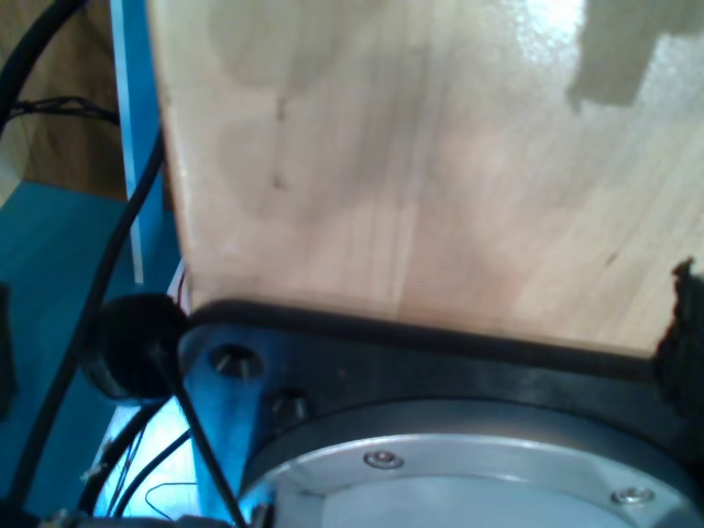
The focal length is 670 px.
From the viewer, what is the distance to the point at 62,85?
3.157 feet

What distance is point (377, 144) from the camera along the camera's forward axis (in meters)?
0.105

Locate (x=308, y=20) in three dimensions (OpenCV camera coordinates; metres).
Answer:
(-0.006, -0.034, 0.092)

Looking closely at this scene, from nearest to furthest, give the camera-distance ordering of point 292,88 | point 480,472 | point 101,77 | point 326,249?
point 292,88 < point 326,249 < point 480,472 < point 101,77

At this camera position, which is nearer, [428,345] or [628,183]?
[628,183]

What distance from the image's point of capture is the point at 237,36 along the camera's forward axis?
0.095 m

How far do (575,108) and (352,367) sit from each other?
66 millimetres

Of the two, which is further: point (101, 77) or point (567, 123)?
point (101, 77)

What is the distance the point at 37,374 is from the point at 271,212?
874mm

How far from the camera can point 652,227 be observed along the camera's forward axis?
111mm

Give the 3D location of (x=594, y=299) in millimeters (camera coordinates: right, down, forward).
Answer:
(45, 6, 123)

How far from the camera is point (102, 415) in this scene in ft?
2.884

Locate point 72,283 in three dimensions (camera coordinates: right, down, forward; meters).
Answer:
(-0.404, 0.022, 0.983)

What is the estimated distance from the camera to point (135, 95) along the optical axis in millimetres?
837

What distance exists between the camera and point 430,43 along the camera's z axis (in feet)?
0.304

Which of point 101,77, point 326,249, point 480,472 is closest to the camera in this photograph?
point 326,249

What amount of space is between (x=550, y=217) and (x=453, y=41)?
0.115 feet

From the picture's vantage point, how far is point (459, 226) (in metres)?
0.114

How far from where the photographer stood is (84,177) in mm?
1080

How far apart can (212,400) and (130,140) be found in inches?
31.29

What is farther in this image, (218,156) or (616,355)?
(616,355)

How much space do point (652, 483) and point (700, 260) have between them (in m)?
0.053

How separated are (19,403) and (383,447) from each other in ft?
2.742
